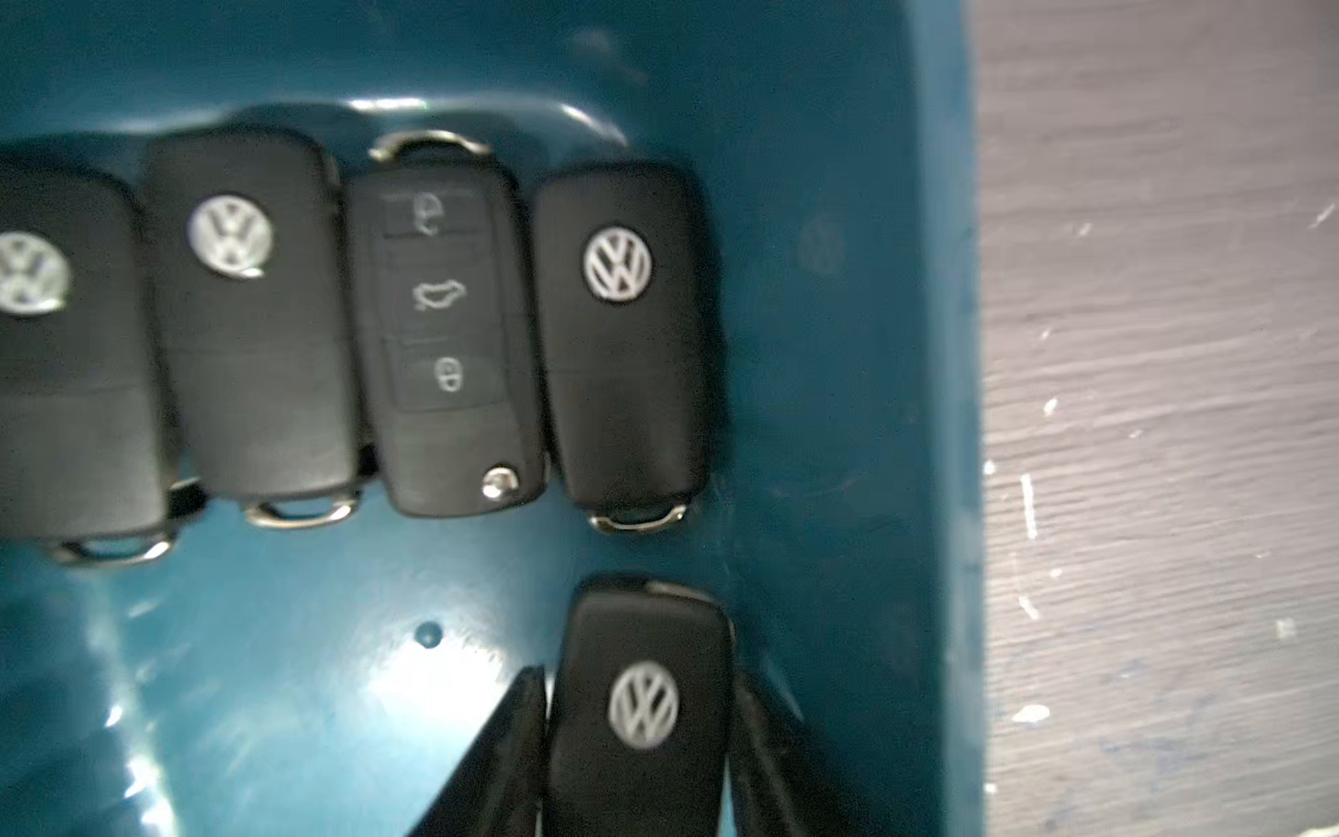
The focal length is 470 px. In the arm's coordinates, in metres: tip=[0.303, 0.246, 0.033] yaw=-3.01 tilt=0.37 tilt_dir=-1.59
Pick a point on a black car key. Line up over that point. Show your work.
Black car key: at (429, 210)
Going straight down, the gripper lands at: (652, 688)
Offset right in the image ~ -0.036 m
Offset up in the image ~ 0.083 m
Image right, in the arm's axes = (cos(yaw), sin(yaw)) = (cos(-3.01), sin(-3.01)) = (-0.991, -0.131)
Image up, in the arm's axes = (-sin(yaw), cos(yaw)) = (0.131, -0.991)
Move = offset right * image right + offset up * image up = -0.036 * (-0.991, -0.131) + 0.083 * (0.131, -0.991) = (0.047, -0.078) m
New position = tip + move = (0.303, 0.246) + (0.047, -0.078) = (0.350, 0.168) m
Distance to move = sqrt(0.047**2 + (-0.078)**2) = 0.091 m
Lined up before the move (within 0.02 m)? 0.091 >= 0.02, so no
